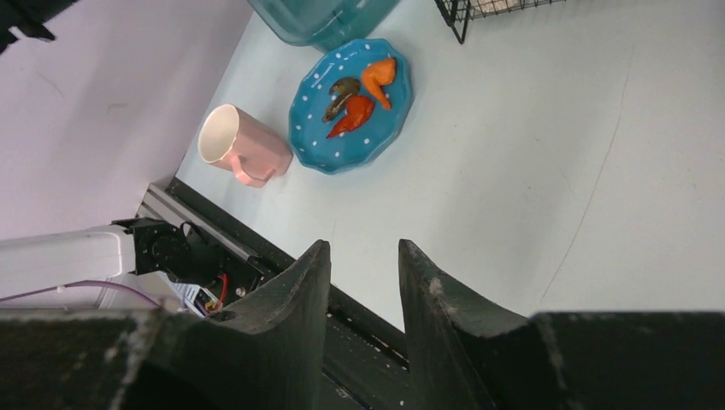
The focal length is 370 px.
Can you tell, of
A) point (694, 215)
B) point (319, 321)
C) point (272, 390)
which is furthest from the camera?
point (694, 215)

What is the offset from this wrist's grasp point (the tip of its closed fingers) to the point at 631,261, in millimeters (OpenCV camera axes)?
(225, 30, 158)

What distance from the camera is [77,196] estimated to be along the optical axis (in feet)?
2.225

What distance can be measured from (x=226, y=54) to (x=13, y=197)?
1.510ft

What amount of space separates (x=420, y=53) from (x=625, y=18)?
22.1cm

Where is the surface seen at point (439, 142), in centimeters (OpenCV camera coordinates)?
(8.7, -7.5, 43.1)

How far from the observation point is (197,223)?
0.637 metres

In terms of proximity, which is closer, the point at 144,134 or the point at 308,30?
the point at 308,30

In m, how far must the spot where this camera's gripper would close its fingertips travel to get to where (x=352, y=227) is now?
0.318

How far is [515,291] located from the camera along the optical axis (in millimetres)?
349

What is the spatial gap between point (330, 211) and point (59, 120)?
1.685 feet

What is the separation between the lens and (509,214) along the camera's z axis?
0.369 meters

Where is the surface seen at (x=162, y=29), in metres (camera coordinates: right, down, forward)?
(-0.381, -0.333, 0.684)

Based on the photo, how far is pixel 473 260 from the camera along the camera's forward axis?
1.239ft

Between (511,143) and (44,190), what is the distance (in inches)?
29.96

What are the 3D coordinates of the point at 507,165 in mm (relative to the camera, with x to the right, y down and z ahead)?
(148, -43, 383)

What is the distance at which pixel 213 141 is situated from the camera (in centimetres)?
50.2

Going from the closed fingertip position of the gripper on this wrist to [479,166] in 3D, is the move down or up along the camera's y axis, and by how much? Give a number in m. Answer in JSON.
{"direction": "up", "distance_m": 0.060}

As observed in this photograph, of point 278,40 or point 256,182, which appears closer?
point 256,182

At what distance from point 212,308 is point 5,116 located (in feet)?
1.457

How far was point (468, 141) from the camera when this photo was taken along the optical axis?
1.352 ft

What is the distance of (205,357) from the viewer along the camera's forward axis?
1.58 inches

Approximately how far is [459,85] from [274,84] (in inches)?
13.13

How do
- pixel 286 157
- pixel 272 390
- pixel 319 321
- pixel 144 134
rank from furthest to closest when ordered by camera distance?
pixel 144 134 > pixel 286 157 > pixel 319 321 > pixel 272 390

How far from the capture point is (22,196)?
2.029 ft

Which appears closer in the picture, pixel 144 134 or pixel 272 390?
pixel 272 390

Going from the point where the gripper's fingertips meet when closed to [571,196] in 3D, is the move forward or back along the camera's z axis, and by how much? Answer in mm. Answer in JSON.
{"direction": "forward", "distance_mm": 194}
